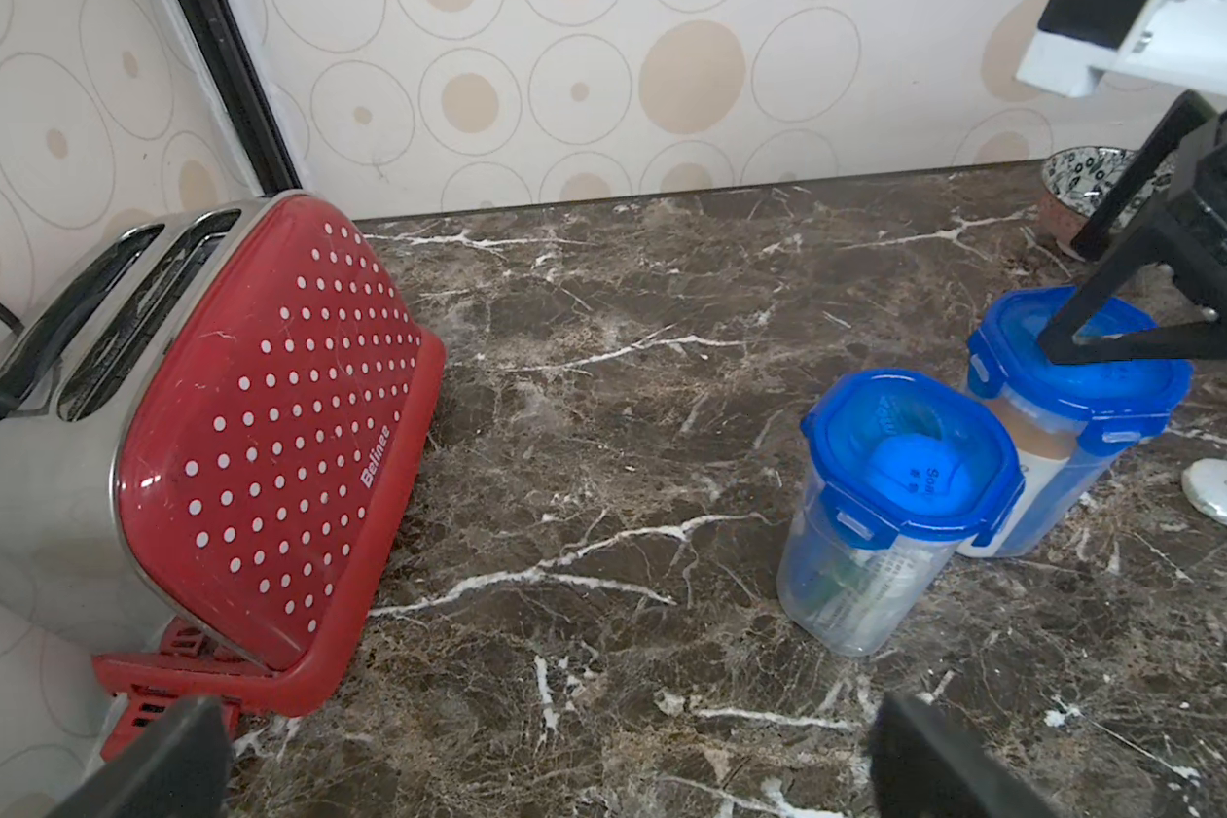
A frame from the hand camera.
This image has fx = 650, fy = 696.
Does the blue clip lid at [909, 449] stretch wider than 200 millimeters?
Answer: No.
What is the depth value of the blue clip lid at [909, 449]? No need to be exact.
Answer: 29 centimeters.
